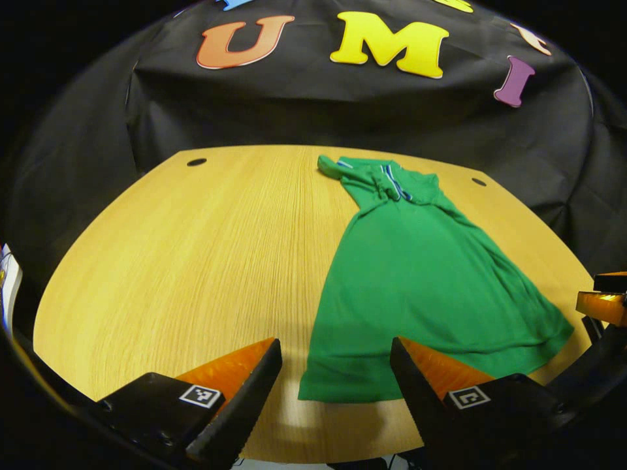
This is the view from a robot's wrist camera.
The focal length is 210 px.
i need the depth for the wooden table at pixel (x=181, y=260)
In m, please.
0.215 meters
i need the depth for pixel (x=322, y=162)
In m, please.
0.390 meters
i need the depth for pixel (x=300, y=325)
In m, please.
0.166 meters
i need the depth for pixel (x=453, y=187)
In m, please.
0.373 meters
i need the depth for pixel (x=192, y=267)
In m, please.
0.209 meters
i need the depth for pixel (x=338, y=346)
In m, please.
0.149 meters
